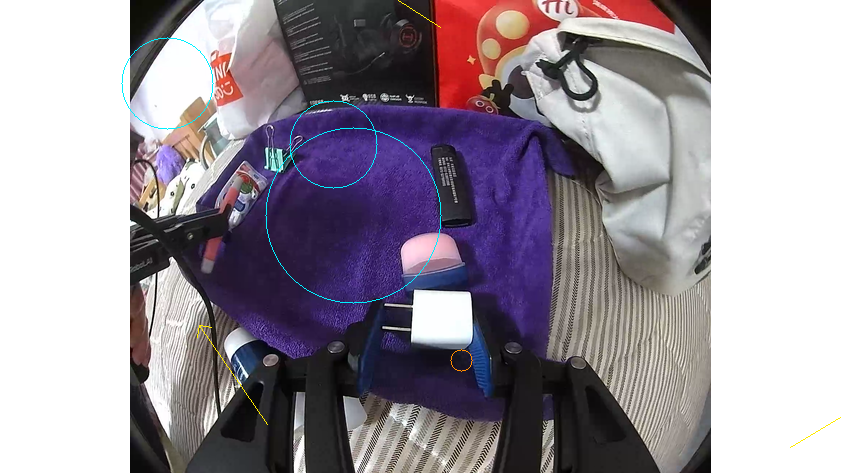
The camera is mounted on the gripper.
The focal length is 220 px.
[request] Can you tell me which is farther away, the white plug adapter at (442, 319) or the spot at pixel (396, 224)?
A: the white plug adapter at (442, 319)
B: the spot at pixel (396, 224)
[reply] B: the spot at pixel (396, 224)
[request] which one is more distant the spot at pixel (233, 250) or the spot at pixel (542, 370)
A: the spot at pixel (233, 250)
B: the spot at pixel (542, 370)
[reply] A: the spot at pixel (233, 250)
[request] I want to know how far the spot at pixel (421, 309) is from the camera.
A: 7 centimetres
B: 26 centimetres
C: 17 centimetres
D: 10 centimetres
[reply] D: 10 centimetres
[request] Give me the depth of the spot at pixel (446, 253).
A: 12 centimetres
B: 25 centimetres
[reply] A: 12 centimetres
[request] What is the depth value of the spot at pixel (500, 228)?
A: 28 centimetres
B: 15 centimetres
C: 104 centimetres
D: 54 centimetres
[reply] B: 15 centimetres
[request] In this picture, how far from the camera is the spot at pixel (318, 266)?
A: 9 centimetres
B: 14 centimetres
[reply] B: 14 centimetres
